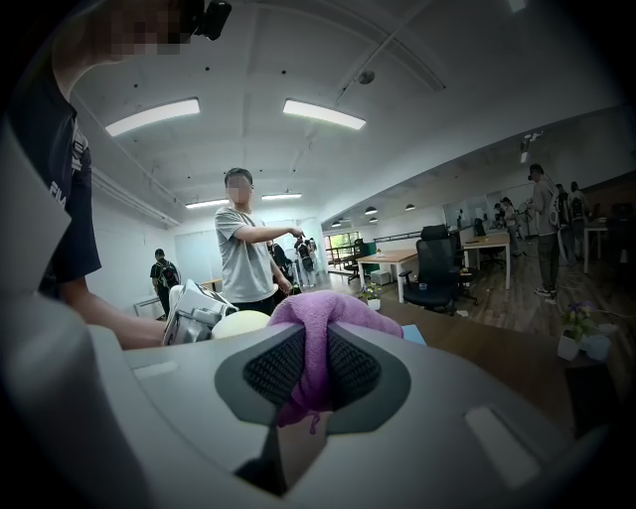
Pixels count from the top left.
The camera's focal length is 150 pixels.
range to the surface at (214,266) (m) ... 4.4
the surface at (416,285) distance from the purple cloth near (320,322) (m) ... 2.0
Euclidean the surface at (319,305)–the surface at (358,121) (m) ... 2.5
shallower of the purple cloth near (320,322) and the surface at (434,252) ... purple cloth near (320,322)
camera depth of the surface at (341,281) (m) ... 4.3
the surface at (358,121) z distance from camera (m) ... 1.7
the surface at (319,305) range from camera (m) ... 0.1
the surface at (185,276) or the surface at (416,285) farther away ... surface at (185,276)
